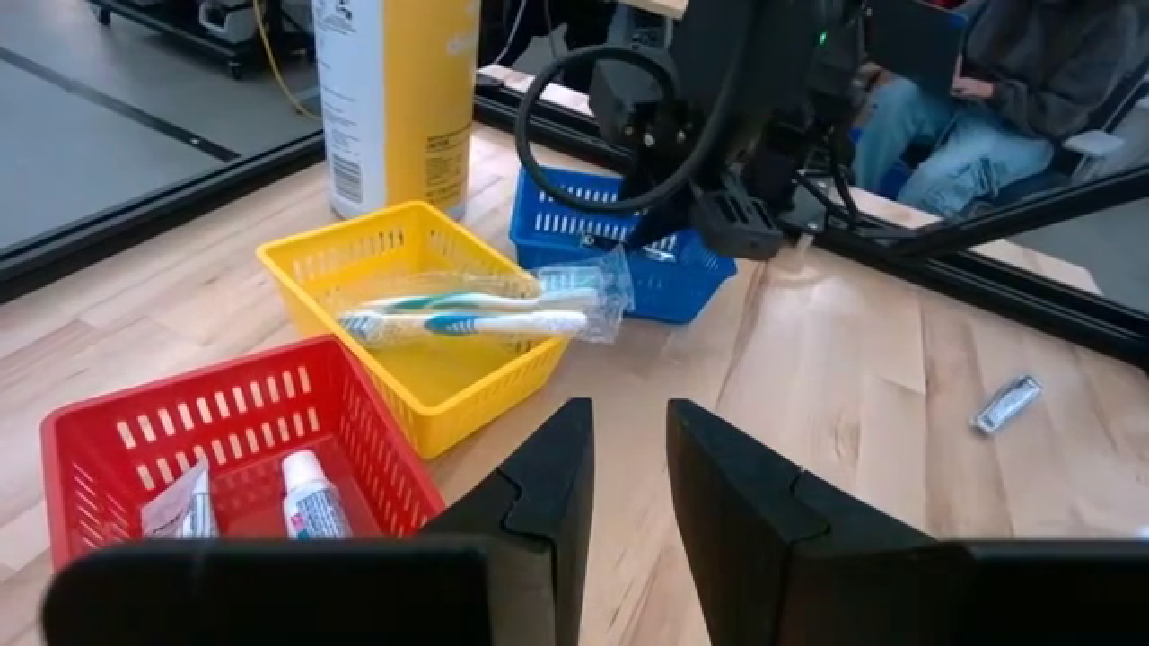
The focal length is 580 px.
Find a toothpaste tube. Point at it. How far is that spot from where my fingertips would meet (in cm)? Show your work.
Where the fingertips would meet: at (633, 429), depth: about 11.0 cm
Toothpaste tube: at (313, 508), depth: about 24.2 cm
Ahead = object depth - fingertip depth = 24.2 - 11.0 = 13.2 cm
Right of the fingertips: about -12.1 cm
Down from the fingertips: about 5.6 cm
Total distance = sqrt(ahead^2 + right^2 + down^2) = sqrt(13.2^2 + (-12.1)^2 + 5.6^2) = 18.8 cm
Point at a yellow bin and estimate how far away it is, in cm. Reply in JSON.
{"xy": [417, 241], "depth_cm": 38.4}
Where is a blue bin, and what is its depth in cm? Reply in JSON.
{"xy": [675, 286], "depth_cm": 38.9}
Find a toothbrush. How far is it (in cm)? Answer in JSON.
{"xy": [377, 329], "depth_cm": 33.2}
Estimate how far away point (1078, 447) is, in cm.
40.4
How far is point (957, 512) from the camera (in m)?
0.338
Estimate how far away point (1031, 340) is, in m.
0.502
